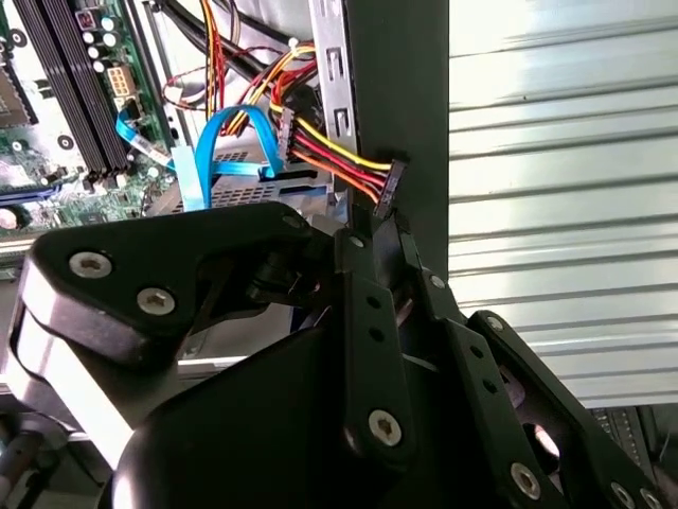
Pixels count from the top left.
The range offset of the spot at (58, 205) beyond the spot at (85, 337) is twenty-nine centimetres.
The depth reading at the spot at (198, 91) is thirty-one centimetres.
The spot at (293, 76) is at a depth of nineteen centimetres.
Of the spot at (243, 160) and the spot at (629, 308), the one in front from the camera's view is the spot at (243, 160).
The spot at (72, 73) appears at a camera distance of thirty centimetres.
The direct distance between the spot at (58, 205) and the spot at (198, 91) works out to seventeen centimetres.
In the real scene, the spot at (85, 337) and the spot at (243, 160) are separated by twenty-four centimetres, point to point.
